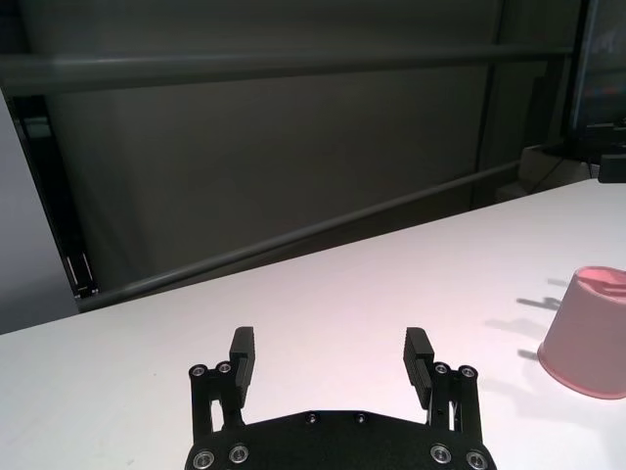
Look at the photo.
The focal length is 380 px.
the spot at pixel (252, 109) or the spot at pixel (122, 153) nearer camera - the spot at pixel (122, 153)
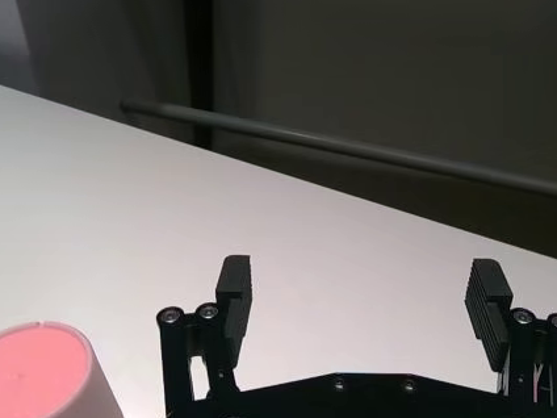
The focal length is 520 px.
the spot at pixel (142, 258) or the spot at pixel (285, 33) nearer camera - the spot at pixel (142, 258)
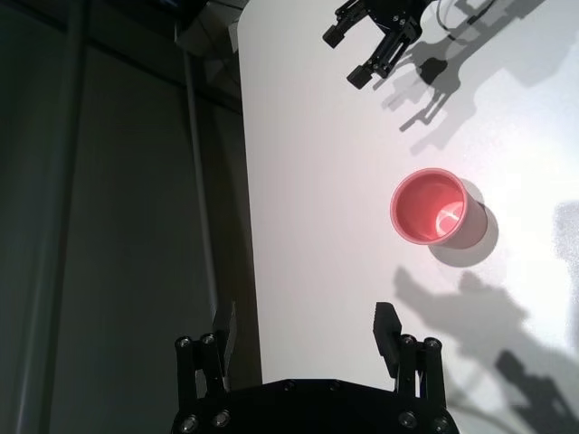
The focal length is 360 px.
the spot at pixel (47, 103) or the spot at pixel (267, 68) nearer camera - the spot at pixel (267, 68)
